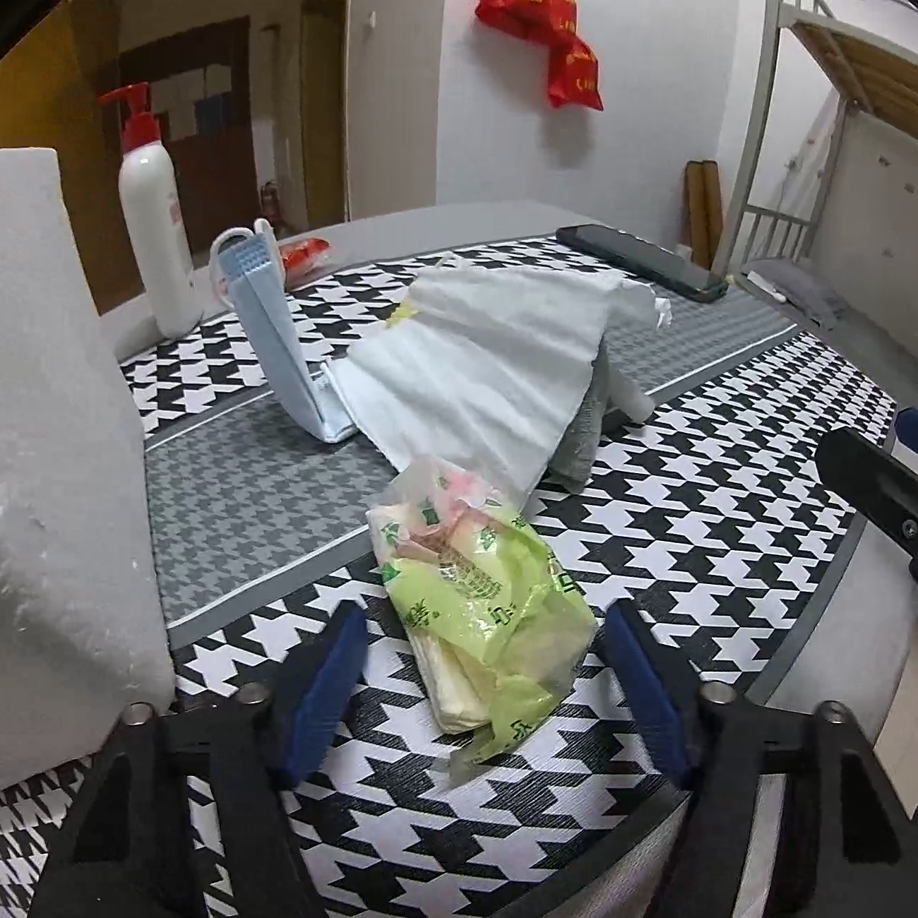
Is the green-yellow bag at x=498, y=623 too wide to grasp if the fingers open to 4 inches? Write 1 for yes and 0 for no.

0

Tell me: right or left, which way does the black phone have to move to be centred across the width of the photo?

left

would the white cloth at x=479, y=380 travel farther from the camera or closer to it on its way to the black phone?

farther

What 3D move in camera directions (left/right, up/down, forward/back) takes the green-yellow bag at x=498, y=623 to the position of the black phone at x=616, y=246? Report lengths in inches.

4.7 inches to the right, 10.1 inches up, 9.7 inches forward

